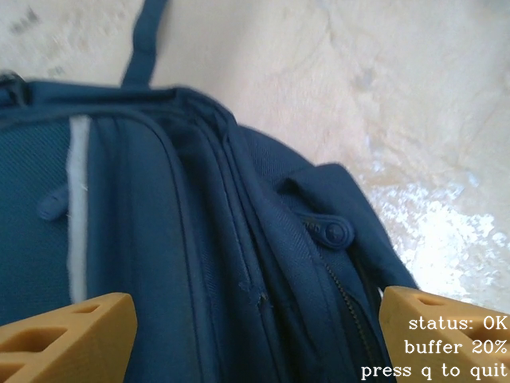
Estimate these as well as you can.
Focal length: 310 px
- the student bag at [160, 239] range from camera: 13.6 cm.
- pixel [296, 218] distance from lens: 12.7 cm.
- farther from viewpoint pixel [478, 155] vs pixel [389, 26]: Pixel [389, 26].
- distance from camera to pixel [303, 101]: 23.3 cm.
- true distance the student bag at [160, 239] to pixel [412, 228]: 15.3 cm.
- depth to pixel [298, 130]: 22.5 cm.
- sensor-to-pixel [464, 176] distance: 20.3 cm.
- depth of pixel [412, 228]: 19.4 cm.
